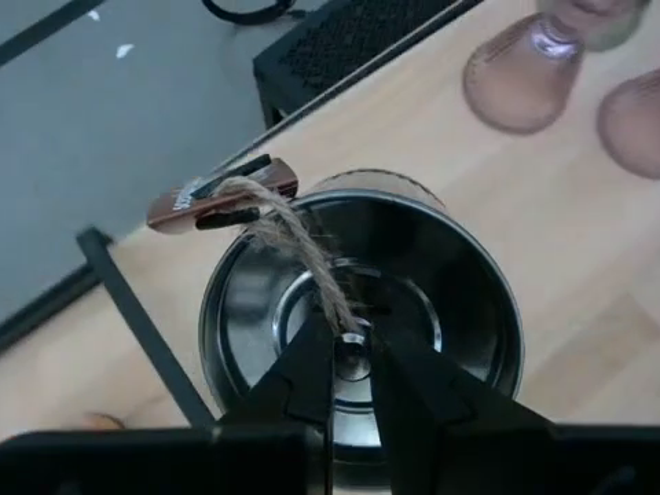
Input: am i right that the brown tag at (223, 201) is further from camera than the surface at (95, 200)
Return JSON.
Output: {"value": false}
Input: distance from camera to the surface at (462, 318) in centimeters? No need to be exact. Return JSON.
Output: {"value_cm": 12}
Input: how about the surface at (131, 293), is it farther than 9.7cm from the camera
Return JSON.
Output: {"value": true}
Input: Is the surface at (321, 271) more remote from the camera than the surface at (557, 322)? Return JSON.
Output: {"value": false}
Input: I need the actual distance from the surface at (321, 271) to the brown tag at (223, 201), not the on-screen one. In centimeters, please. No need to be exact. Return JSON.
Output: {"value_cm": 3}
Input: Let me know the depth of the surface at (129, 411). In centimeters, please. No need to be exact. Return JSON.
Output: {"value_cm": 38}
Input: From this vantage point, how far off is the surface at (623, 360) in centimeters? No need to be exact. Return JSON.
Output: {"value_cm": 41}
